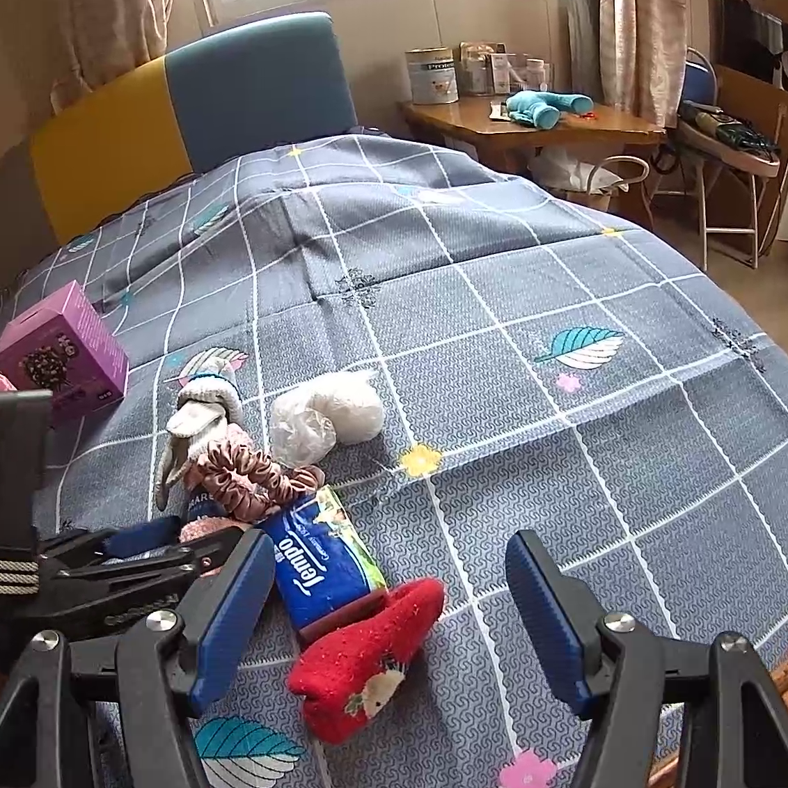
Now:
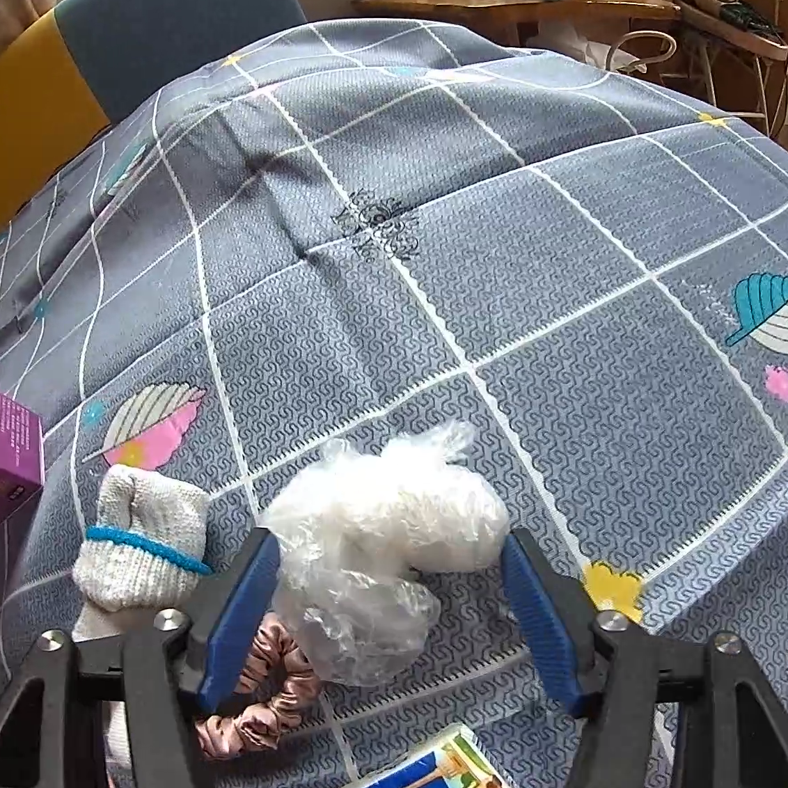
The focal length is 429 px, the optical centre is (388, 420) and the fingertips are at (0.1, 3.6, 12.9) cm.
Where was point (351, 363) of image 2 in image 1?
[327, 351]
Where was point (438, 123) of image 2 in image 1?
[410, 232]
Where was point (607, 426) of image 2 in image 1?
[443, 389]
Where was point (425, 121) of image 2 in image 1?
[403, 230]
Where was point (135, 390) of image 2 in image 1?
[205, 349]
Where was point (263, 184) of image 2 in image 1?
[301, 254]
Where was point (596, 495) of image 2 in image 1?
[428, 416]
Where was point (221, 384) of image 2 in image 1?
[257, 353]
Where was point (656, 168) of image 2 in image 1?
[539, 266]
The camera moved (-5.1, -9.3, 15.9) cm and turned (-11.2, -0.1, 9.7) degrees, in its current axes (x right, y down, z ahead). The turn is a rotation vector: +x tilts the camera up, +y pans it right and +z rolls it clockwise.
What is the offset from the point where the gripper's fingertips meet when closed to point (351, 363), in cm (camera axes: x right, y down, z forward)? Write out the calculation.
In image 1: (327, 351)
Lens distortion: small
Without the rotation = (327, 351) rotated by (11.2, 0.1, -9.7) degrees = (306, 274)
Shift in y = 274 - 363 = -89 px
Pixels from centre = 274 - 420 = -146 px
Depth = (focal length * move down - pixels from centre * move ahead) / shift = (429 * (-9.3) - (-146) * 15.9) / (-89) = (-3989.7 - (-2321.4)) / (-89) = -1668.3 / (-89) = 18.7 cm
Right of the camera = (x - centre x) * depth / focal length = (351 - 388) * 18.7 / 429 = -1.6 cm
Down from the camera = (y - centre y) * depth / focal length = (363 - 420) * 18.7 / 429 = -2.5 cm
Offset = (right, down, depth) - fingertips = (-1.6, -2.5, 18.7) - (0.1, 3.6, 12.9) = (-1.7, -6.1, 5.8) cm
Would the fingertips close on that exact spot? no
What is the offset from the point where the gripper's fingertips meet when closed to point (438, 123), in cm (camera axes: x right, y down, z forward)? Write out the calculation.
In image 1: (410, 232)
Lens distortion: too large to triangulate
Estimated depth ~ 23.5 cm
Right of the camera ~ 3.4 cm
Down from the camera ~ -19.8 cm
Offset = (right, down, depth) - fingertips = (3.4, -19.8, 23.5) - (0.1, 3.6, 12.9) = (3.3, -23.4, 10.6) cm
Would the fingertips close on that exact spot? no
